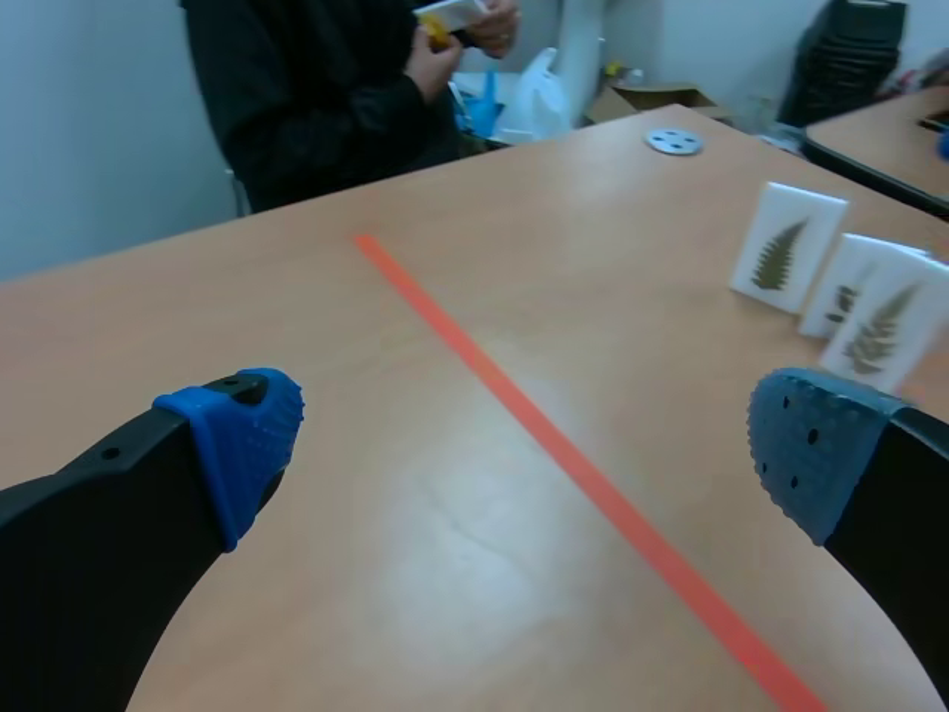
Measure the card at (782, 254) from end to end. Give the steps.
Actual span: about 10.3 cm
Opposite edges: (764, 302), (808, 192)
Span in the image = sqrt((808 - 764)^2 + (302 - 192)^2) = 118 px
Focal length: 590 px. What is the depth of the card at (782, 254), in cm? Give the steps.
Distance = focal length * actual span / span in the image = 590 * 10.3 / 118 = 51.5 cm
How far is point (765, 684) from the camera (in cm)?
30.3
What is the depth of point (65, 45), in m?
0.749
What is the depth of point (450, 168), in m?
0.687
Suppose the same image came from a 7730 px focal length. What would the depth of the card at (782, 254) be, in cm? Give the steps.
Distance = focal length * actual span / span in the image = 7730 * 10.3 / 118 = 674.7 cm
